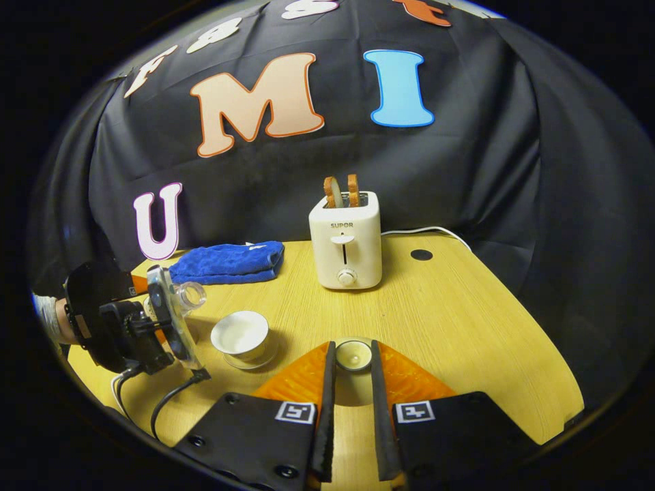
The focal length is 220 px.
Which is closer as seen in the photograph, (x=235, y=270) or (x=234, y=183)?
(x=235, y=270)

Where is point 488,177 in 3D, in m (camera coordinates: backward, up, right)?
(-0.451, 0.218, 0.430)

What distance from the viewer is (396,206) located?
551mm

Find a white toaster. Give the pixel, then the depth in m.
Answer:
[346,239], 0.338 m

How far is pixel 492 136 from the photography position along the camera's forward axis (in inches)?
15.76

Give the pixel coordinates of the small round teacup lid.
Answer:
(353, 356)

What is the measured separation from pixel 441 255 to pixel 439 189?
199 millimetres

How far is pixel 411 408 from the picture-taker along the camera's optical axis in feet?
0.188

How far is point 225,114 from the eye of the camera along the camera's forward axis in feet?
1.496

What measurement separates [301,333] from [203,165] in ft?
1.995

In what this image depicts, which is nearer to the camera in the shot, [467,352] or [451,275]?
[467,352]

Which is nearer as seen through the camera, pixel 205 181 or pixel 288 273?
pixel 288 273

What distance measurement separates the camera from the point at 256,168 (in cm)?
56.3

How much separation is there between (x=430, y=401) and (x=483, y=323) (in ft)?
0.947

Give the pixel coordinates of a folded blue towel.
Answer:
(228, 262)

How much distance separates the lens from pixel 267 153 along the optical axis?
0.538 m

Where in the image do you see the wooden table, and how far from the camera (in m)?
(463, 320), 0.273 m

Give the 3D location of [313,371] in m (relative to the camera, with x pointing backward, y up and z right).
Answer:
(-0.102, -0.078, -0.010)

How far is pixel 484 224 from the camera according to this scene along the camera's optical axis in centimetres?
51.5

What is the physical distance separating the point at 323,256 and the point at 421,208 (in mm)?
332

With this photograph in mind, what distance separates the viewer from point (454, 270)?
1.337ft

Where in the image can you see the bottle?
[192, 296]
